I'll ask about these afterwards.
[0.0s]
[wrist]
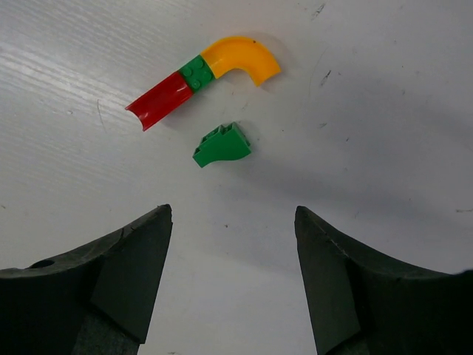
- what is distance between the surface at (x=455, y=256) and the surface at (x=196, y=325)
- 228 millimeters
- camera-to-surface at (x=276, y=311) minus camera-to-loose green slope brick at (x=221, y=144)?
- 81 millimeters
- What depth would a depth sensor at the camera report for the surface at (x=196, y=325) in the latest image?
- 263 millimeters
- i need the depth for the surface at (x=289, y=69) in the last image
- 171 millimeters
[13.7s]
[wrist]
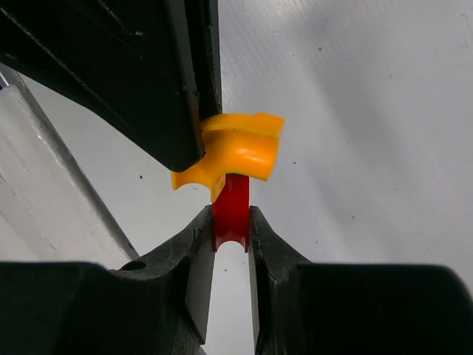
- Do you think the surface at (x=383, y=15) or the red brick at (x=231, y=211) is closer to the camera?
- The red brick at (x=231, y=211)
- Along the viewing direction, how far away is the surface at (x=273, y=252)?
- 87 millimeters
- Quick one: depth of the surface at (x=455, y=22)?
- 226 millimeters
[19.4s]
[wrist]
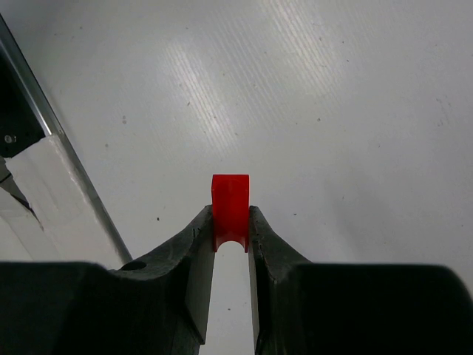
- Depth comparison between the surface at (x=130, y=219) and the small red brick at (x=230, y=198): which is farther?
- The surface at (x=130, y=219)
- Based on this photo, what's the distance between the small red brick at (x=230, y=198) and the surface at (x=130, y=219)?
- 276 millimeters
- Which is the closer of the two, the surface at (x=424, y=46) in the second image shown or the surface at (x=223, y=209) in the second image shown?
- The surface at (x=223, y=209) in the second image shown
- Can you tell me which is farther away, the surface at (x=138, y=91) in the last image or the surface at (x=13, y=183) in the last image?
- The surface at (x=13, y=183) in the last image
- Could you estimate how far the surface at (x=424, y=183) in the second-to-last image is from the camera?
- 263 millimeters
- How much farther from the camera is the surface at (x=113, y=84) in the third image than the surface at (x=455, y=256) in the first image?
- 106 millimeters
